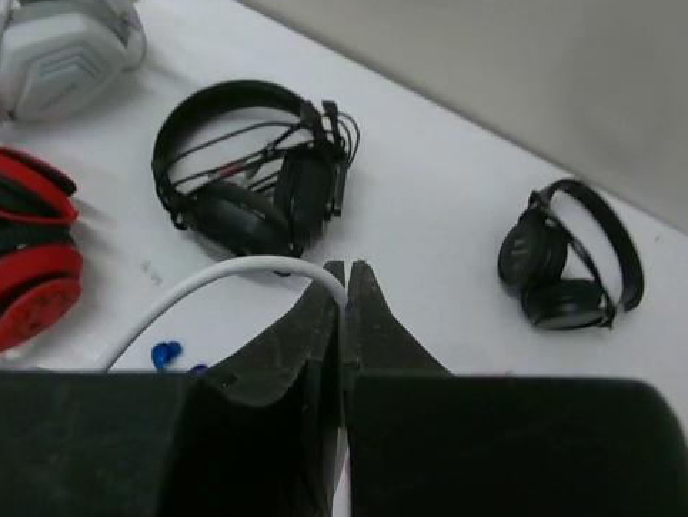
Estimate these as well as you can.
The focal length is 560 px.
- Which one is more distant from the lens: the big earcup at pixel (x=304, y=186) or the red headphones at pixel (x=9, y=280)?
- The big earcup lies farther out.
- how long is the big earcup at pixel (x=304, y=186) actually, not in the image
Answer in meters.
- around 0.077 m
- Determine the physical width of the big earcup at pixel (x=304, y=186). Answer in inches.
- Something like 1.8 in.
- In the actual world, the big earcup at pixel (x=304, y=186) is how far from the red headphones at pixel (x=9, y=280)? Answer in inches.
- Close to 8.5 in.
